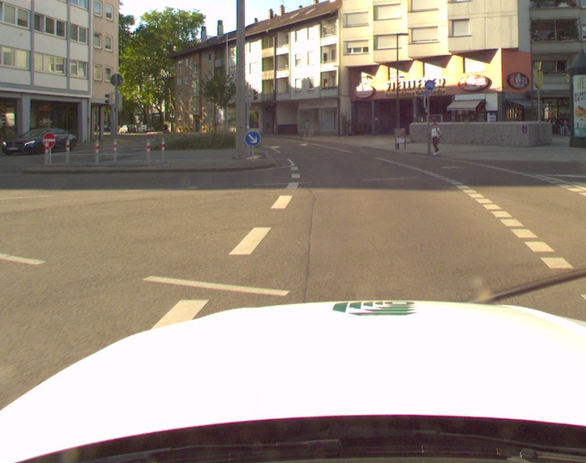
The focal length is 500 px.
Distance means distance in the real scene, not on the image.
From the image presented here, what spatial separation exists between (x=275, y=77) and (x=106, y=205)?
5194cm

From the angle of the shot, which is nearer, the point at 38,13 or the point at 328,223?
the point at 328,223

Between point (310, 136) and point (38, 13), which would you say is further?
point (310, 136)

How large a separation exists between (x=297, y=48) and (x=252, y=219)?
1993 inches

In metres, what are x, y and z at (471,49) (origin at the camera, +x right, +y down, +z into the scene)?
(13.94, -13.65, 35.58)

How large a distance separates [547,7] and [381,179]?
107 ft

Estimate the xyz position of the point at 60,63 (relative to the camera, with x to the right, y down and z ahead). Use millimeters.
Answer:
(-17700, -12899, 39825)

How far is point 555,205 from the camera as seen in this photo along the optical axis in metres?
8.97

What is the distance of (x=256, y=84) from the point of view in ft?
207

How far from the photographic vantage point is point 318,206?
964 cm

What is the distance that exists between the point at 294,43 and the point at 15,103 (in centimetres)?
2930

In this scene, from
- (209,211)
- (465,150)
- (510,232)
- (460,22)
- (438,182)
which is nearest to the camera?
(510,232)

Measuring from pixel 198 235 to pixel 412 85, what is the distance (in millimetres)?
39266

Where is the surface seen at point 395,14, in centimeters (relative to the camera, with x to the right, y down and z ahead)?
(932, -1918, 4195)

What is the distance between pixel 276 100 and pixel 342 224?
54.1m

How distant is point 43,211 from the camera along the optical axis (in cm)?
956

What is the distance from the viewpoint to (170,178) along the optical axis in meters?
17.3

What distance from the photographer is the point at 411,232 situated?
7.17 m

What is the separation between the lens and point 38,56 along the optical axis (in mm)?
36905

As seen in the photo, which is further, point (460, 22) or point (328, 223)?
point (460, 22)

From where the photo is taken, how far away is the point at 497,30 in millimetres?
34362

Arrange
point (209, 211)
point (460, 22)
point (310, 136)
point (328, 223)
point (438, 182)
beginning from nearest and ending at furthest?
point (328, 223) < point (209, 211) < point (438, 182) < point (460, 22) < point (310, 136)

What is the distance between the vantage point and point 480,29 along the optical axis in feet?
115
